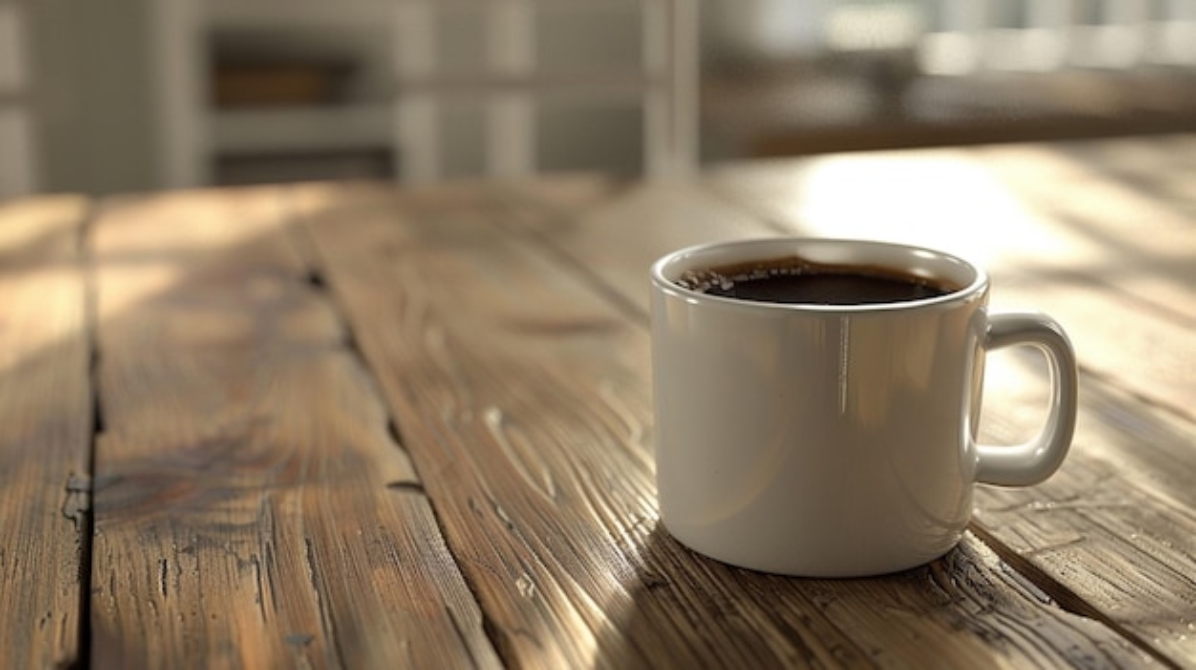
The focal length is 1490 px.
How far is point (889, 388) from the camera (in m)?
0.550
